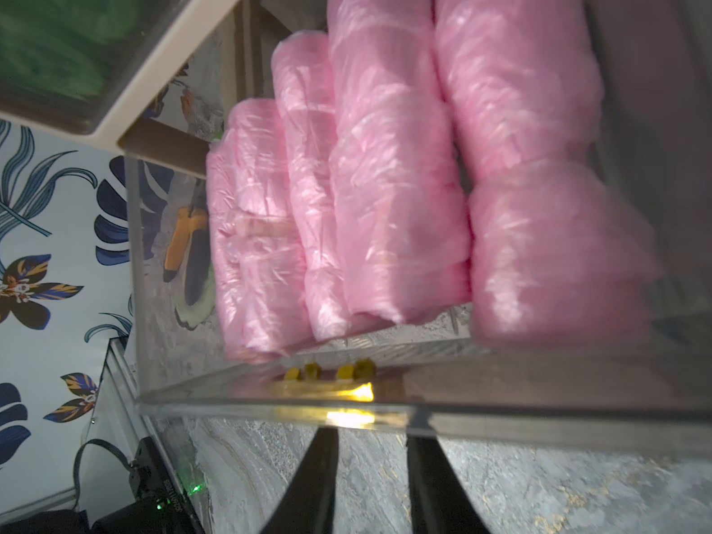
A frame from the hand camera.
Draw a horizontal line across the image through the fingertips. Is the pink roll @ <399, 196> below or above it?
Above

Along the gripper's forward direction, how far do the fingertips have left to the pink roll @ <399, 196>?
1.7 centimetres

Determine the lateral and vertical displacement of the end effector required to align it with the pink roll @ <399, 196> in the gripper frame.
Right 0.6 centimetres; up 6.5 centimetres

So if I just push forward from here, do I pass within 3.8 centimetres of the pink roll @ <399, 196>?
No

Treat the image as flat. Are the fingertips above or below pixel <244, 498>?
Above

